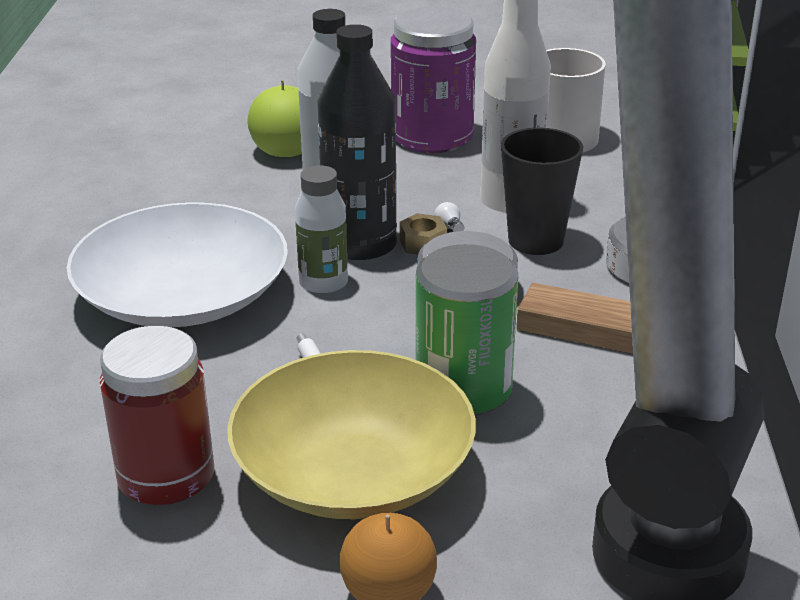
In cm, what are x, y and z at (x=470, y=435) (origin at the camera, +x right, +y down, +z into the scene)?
(4.8, 9.2, 84.3)

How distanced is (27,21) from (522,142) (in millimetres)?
756

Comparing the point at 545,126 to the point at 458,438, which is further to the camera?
the point at 545,126

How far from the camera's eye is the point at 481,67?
1.478 meters

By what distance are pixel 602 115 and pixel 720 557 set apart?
70.5 centimetres

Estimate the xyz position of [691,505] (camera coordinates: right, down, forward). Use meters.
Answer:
(0.170, 0.120, 0.724)

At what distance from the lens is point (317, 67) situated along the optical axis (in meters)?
1.146

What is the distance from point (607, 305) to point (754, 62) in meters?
2.321

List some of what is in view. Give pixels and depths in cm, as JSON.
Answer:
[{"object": "nut", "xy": [420, 231], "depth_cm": 114.5}, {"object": "jar", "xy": [157, 415], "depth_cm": 80.2}]

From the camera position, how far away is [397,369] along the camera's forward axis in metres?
0.920

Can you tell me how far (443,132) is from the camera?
1273mm

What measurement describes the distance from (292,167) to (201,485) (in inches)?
19.29

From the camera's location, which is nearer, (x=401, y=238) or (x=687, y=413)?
(x=687, y=413)

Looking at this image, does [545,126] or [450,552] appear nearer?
[450,552]

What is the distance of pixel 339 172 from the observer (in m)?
1.072

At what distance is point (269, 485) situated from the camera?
2.755 ft

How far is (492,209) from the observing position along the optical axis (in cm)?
119.2

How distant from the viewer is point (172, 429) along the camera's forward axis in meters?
0.812
